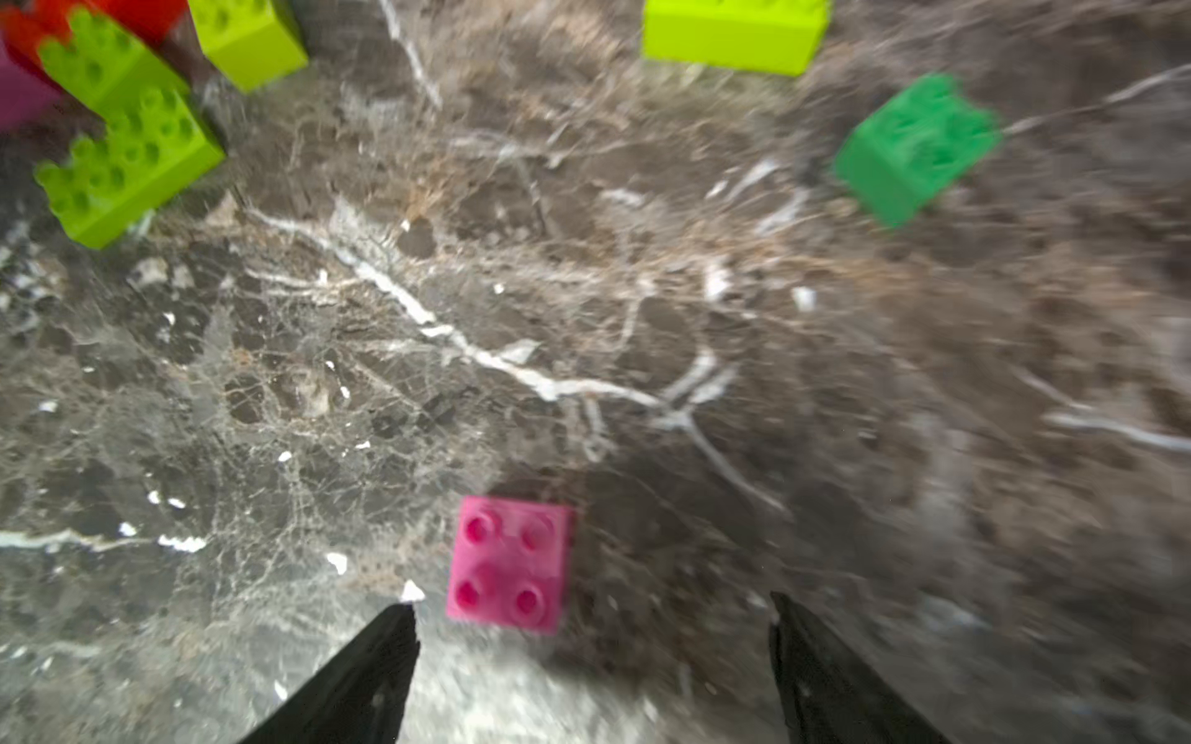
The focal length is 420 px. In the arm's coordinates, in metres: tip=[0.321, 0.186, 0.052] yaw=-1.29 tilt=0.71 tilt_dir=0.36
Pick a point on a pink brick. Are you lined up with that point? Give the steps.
Pink brick: at (506, 587)
Where the gripper would land if lowered vertically: (602, 582)
Offset right in the picture: about -0.025 m
Offset up in the picture: about 0.002 m
Picture right, in the arm's axes = (cos(yaw), sin(yaw)) = (cos(-1.29), sin(-1.29)) = (0.277, -0.961)
Picture up, in the arm's axes = (-sin(yaw), cos(yaw)) = (0.961, 0.277)
Move = offset right * picture right + offset up * picture up = -0.025 * (0.277, -0.961) + 0.002 * (0.961, 0.277) = (-0.005, 0.025) m
New position = tip + move = (0.321, 0.186) + (-0.005, 0.025) = (0.316, 0.211) m
Distance to move = sqrt((-0.005)^2 + 0.025^2) = 0.025 m
Lined up (within 0.02 m)? 0.025 >= 0.02, so no
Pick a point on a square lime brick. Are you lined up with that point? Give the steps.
Square lime brick: at (105, 66)
Where the gripper would land if lowered vertically: (602, 582)
Offset right in the picture: about -0.195 m
Offset up in the picture: about 0.178 m
Picture right, in the arm's axes = (cos(yaw), sin(yaw)) = (cos(-1.29), sin(-1.29)) = (0.277, -0.961)
Picture up, in the arm's axes = (-sin(yaw), cos(yaw)) = (0.961, 0.277)
Move = offset right * picture right + offset up * picture up = -0.195 * (0.277, -0.961) + 0.178 * (0.961, 0.277) = (0.117, 0.237) m
New position = tip + move = (0.321, 0.186) + (0.117, 0.237) = (0.438, 0.423) m
Distance to move = sqrt(0.117^2 + 0.237^2) = 0.264 m
Lined up (within 0.02 m)? 0.264 >= 0.02, so no
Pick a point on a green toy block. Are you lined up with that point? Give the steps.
Green toy block: at (915, 146)
Where the gripper would land if lowered vertically: (602, 582)
Offset right in the picture: about 0.104 m
Offset up in the picture: about 0.130 m
Picture right, in the arm's axes = (cos(yaw), sin(yaw)) = (cos(-1.29), sin(-1.29)) = (0.277, -0.961)
Picture up, in the arm's axes = (-sin(yaw), cos(yaw)) = (0.961, 0.277)
Move = offset right * picture right + offset up * picture up = 0.104 * (0.277, -0.961) + 0.130 * (0.961, 0.277) = (0.154, -0.064) m
New position = tip + move = (0.321, 0.186) + (0.154, -0.064) = (0.475, 0.122) m
Distance to move = sqrt(0.154^2 + (-0.064)^2) = 0.167 m
Lined up (within 0.02 m)? 0.167 >= 0.02, so no
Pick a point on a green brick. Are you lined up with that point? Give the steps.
Green brick: at (746, 35)
Where the gripper would land if lowered vertically: (602, 582)
Offset right in the picture: about 0.055 m
Offset up in the picture: about 0.181 m
Picture right, in the arm's axes = (cos(yaw), sin(yaw)) = (cos(-1.29), sin(-1.29)) = (0.277, -0.961)
Picture up, in the arm's axes = (-sin(yaw), cos(yaw)) = (0.961, 0.277)
Move = offset right * picture right + offset up * picture up = 0.055 * (0.277, -0.961) + 0.181 * (0.961, 0.277) = (0.189, -0.003) m
New position = tip + move = (0.321, 0.186) + (0.189, -0.003) = (0.510, 0.183) m
Distance to move = sqrt(0.189^2 + (-0.003)^2) = 0.189 m
Lined up (within 0.02 m)? 0.189 >= 0.02, so no
